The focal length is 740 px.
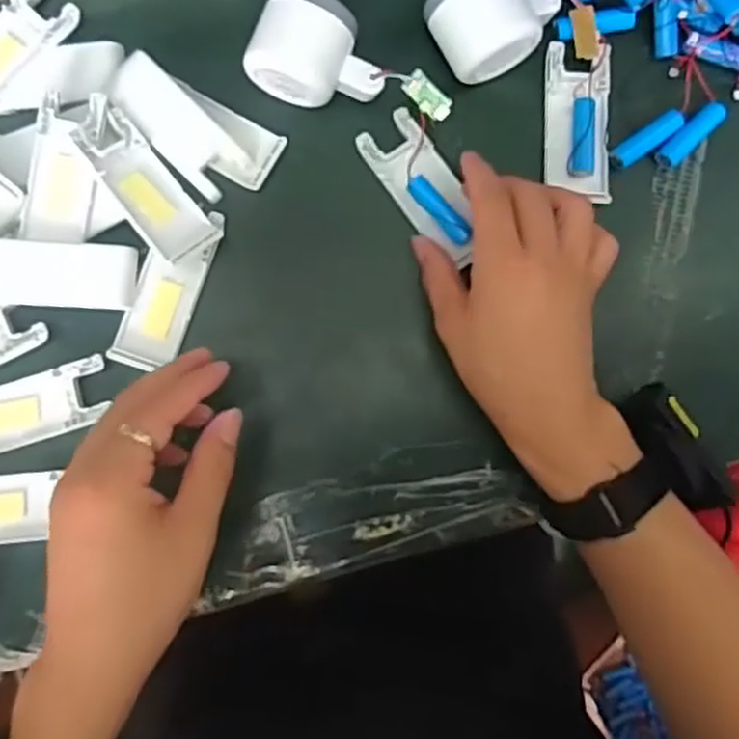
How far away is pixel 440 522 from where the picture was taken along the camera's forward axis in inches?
17.82

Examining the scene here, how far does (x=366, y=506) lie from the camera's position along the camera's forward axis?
0.45m

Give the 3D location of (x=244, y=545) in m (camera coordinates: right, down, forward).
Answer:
(-0.075, 0.103, 0.452)

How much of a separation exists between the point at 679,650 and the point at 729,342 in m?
0.19

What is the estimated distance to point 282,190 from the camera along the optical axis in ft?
1.50

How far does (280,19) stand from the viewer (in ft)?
1.38

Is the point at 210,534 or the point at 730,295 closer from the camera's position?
the point at 210,534

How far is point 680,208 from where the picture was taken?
0.47m

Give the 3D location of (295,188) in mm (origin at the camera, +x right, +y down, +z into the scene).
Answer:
(-47, -116, 458)

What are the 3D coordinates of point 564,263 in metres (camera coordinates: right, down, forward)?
(0.106, -0.059, 0.403)

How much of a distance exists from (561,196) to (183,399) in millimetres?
236

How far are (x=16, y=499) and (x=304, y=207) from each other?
24.7 centimetres

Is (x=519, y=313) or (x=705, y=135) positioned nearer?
(x=519, y=313)

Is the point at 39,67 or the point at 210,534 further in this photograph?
the point at 39,67

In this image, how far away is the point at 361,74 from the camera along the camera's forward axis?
434 mm

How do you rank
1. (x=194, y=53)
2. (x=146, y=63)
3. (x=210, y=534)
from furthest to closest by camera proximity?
(x=194, y=53) → (x=146, y=63) → (x=210, y=534)

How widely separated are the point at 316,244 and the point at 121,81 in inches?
6.29

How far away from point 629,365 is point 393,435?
0.490 ft

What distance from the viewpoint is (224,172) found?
454mm

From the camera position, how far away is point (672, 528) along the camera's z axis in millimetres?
388

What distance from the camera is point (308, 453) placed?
453 millimetres

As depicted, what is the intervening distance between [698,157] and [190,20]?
348mm

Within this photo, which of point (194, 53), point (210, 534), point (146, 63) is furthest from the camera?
point (194, 53)
